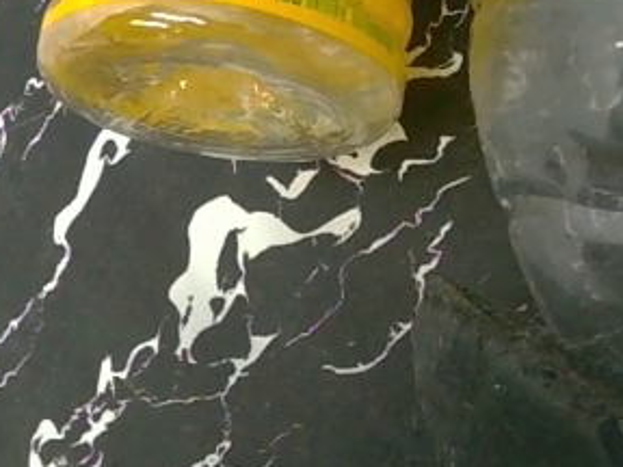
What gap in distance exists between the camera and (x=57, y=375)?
25.1 centimetres

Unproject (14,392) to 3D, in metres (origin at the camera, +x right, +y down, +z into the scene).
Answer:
(-0.085, 0.046, 0.260)

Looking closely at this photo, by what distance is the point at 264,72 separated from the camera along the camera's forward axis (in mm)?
159

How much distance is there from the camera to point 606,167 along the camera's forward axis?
0.119m

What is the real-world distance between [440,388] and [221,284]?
8.9 cm

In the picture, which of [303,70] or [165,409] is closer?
[303,70]

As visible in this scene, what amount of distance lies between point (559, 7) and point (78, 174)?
0.168 metres

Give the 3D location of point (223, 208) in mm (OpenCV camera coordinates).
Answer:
(-21, -6, 222)

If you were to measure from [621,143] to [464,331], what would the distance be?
31 millimetres

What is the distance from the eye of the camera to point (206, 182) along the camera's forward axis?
0.748 ft

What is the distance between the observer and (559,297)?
0.128m

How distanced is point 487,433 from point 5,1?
9.24 inches

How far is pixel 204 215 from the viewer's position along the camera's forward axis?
8.90 inches

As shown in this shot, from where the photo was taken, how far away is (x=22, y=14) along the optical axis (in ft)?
0.944

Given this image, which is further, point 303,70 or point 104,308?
point 104,308

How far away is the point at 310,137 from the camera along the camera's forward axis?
0.599 feet

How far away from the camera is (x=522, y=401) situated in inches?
4.35

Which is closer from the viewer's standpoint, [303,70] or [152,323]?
[303,70]

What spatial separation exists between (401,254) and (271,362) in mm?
39

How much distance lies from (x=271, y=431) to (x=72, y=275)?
80mm

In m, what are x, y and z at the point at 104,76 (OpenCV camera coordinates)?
(-0.038, -0.029, 0.169)
